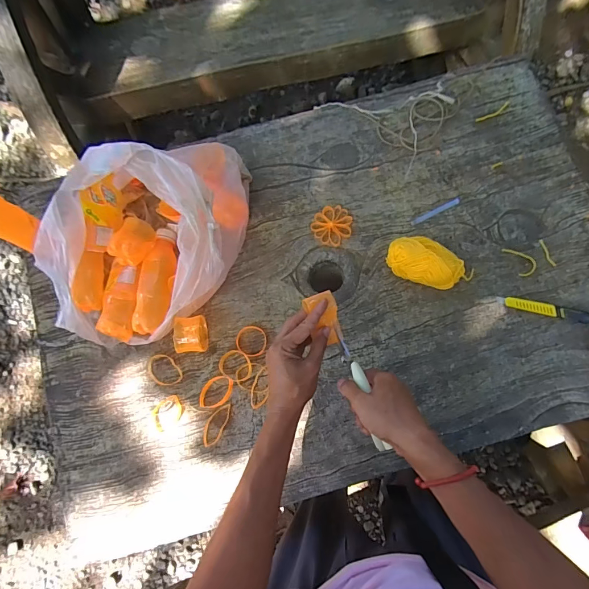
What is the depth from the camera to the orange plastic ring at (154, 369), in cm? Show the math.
Opposite edges: (147, 371), (183, 371)
Real span across the view ≈ 5.5 cm
Apparent span = 183 - 147 = 36 px
Focal length ≈ 360 px
Depth = focal length · real span / apparent span = 360 · 5.5 / 36 = 55.0 cm
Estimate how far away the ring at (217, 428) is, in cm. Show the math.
Opposite edges: (228, 402), (206, 448)
Real span across the view ≈ 7.6 cm
Apparent span = √((228 - 206)² + (448 - 402)²) = 51 px
Depth = focal length · real span / apparent span = 360 · 7.6 / 51 = 53.6 cm
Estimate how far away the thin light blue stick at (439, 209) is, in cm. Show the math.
Opposite edges: (412, 223), (460, 199)
Real span across the view ≈ 8.8 cm
Apparent span = √((460 - 412)² + (223 - 199)²) = 54 px
Depth = focal length · real span / apparent span = 360 · 8.8 / 54 = 58.7 cm
